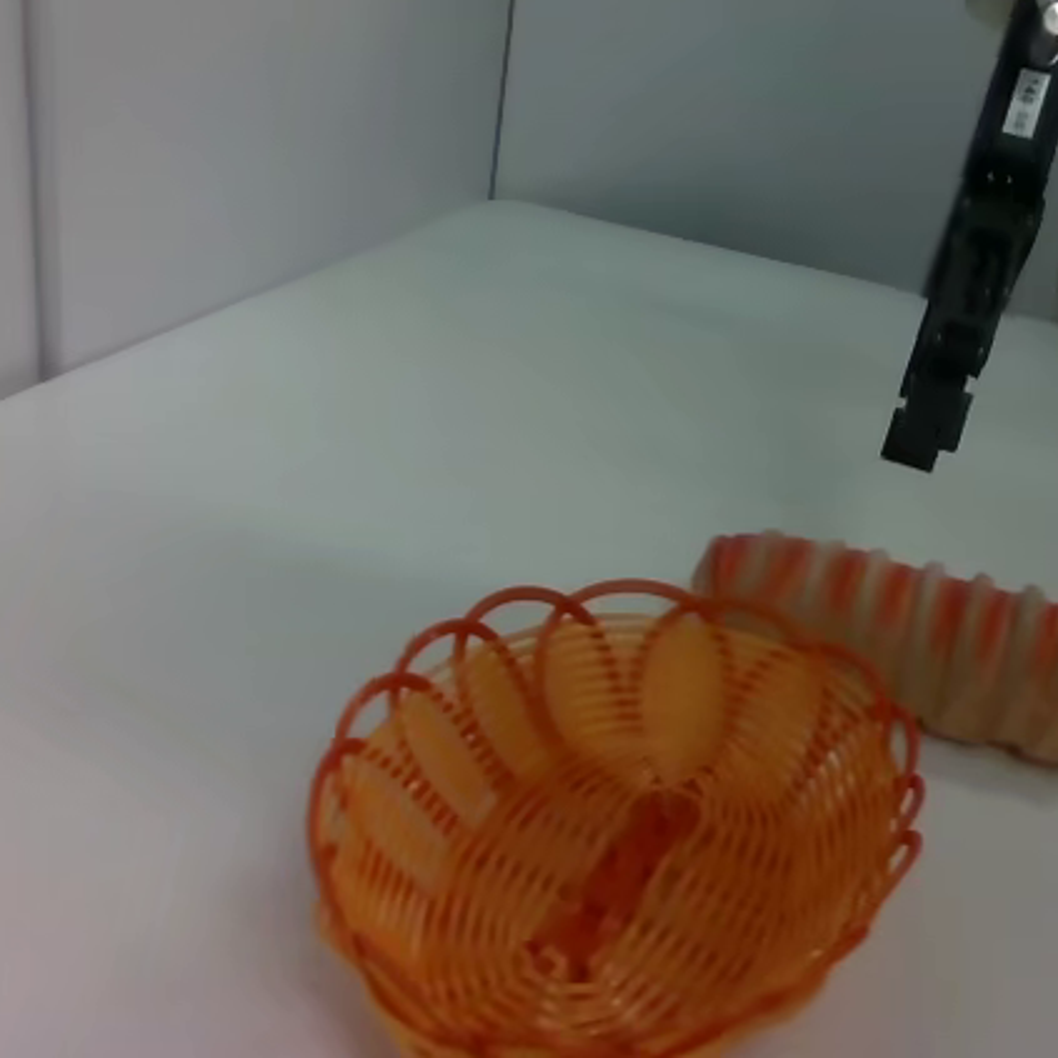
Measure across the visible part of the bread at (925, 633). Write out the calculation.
Actual span ~ 4.1 cm
Edge pixels: (905, 707), (942, 575)
Span in the image = sqrt((942 - 905)**2 + (707 - 575)**2) = 137 px
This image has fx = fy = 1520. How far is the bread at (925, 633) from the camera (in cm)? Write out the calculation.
Depth = focal length * actual span / span in the image = 1520 * 4.1 / 137 = 45.5 cm
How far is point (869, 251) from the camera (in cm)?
86.3
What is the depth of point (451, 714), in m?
0.37
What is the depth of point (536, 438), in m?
0.61
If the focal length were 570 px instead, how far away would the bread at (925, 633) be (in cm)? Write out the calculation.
Depth = focal length * actual span / span in the image = 570 * 4.1 / 137 = 17.1 cm
